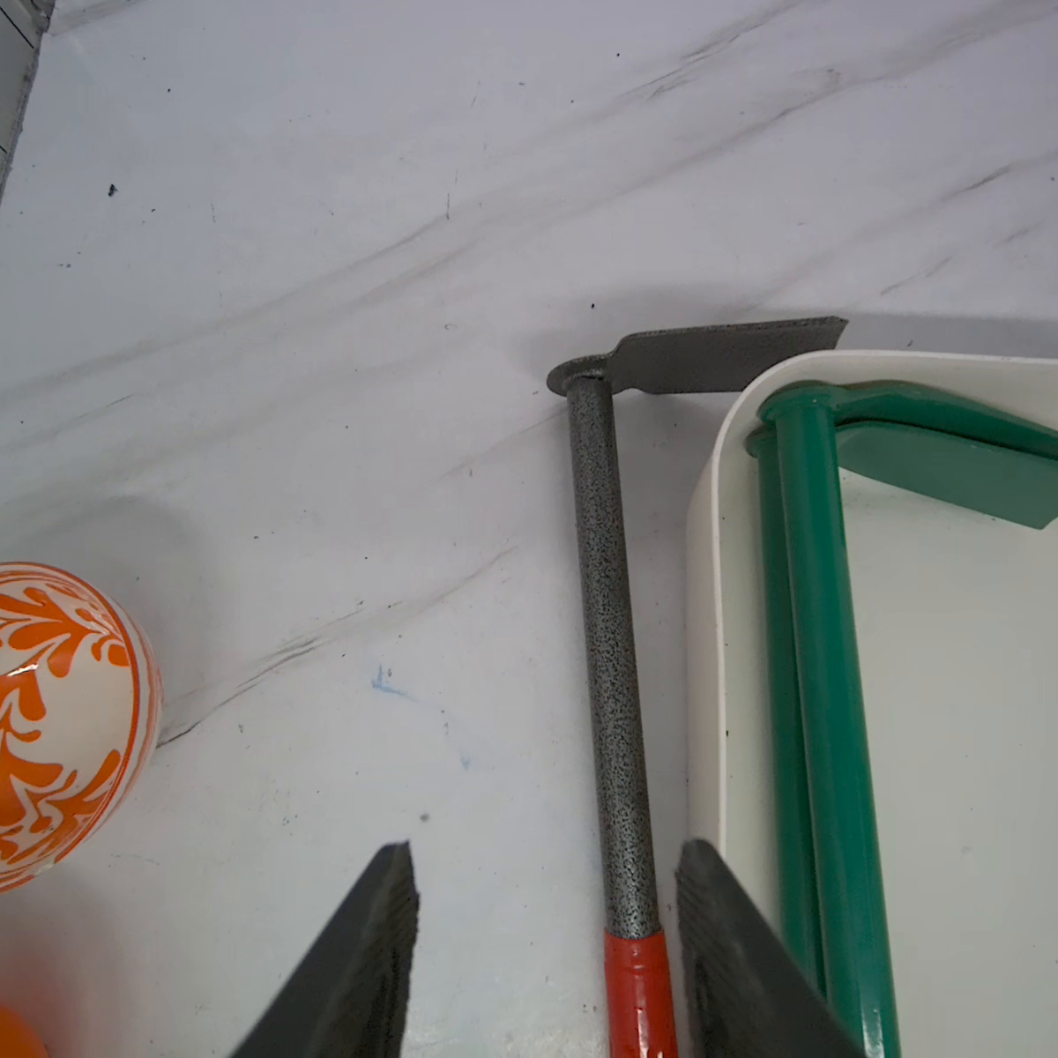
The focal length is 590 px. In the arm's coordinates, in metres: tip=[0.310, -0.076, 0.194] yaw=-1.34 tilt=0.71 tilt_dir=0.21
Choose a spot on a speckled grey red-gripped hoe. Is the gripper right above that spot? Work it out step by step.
Speckled grey red-gripped hoe: at (606, 640)
Spot straight below the gripper: (511, 750)
Error right in the picture ≈ 0.042 m
Error up in the picture ≈ 0.045 m
Picture right, in the arm's axes = (cos(yaw), sin(yaw)) = (cos(-1.34), sin(-1.34)) = (0.229, -0.973)
Picture up, in the arm's axes = (-sin(yaw), cos(yaw)) = (0.973, 0.229)
Move = error right * picture right + error up * picture up = 0.042 * (0.229, -0.973) + 0.045 * (0.973, 0.229) = (0.053, -0.031) m
Goal = tip + move = (0.310, -0.076) + (0.053, -0.031) = (0.363, -0.107) m
Length of the move = sqrt(0.053^2 + (-0.031)^2) = 0.061 m
Lined up (within 0.02 m)? 0.061 >= 0.02, so no
